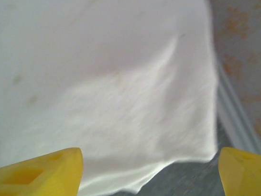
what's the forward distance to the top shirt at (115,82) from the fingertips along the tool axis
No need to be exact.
roughly 11 centimeters
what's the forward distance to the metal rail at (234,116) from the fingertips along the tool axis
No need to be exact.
roughly 22 centimeters
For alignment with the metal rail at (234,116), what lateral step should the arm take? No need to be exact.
right: 16 centimeters
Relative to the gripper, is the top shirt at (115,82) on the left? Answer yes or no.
yes
